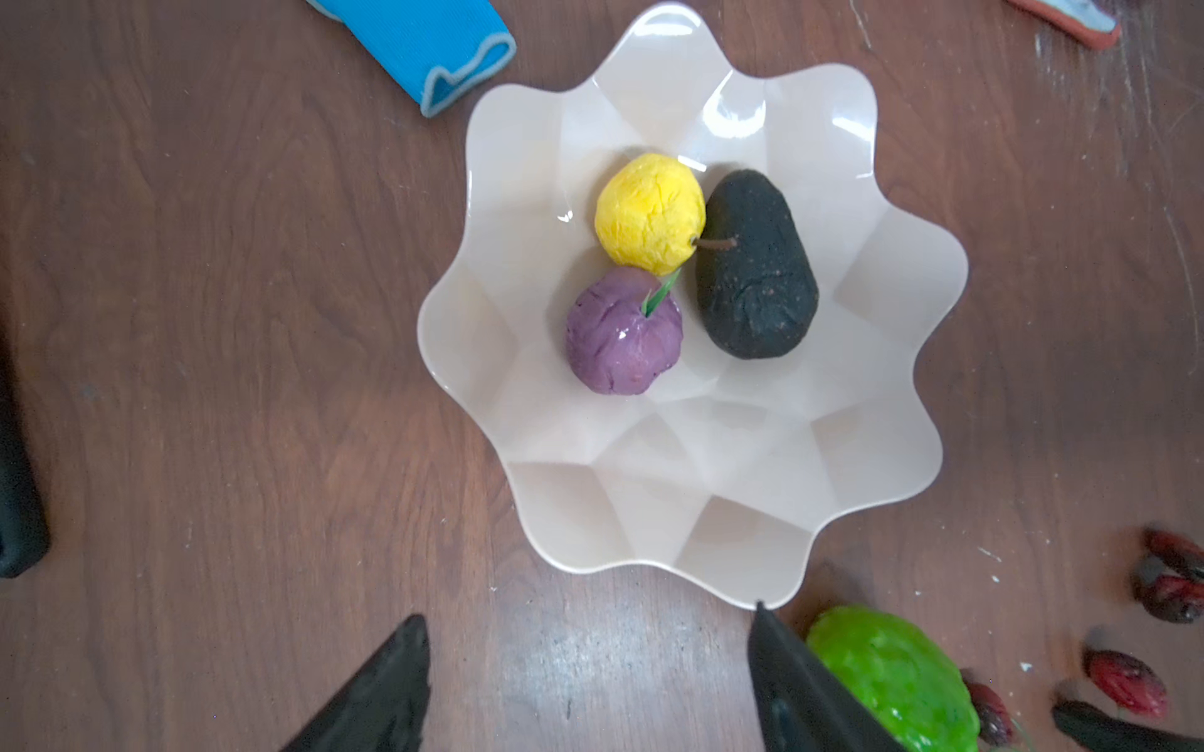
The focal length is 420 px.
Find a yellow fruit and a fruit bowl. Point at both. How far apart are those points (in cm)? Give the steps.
Yellow fruit: pixel (649, 214), depth ≈ 20.4 cm
Fruit bowl: pixel (717, 469), depth ≈ 22.4 cm
Difference in the image plane ≈ 12.4 cm
Depth difference = 22.4 − 20.4 = 2.0 cm
Straight-line distance = √(difference in the image plane² + depth difference²) = √(12.4² + 2.0²) = 12.6 cm
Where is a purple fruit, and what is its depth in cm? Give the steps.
Pixel: (623, 331)
Edge pixels: (574, 374), (670, 294)
Size in the image = √((670 − 574)² + (374 − 294)²) = 125 px
Physical size ≈ 5.9 cm
Distance from the camera = focal length × physical size / size in the image = 420 × 5.9 / 125 = 19.8 cm
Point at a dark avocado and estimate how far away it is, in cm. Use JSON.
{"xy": [753, 264], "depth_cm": 20.5}
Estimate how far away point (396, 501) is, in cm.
22.9
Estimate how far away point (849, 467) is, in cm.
20.3
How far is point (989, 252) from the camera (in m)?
0.29
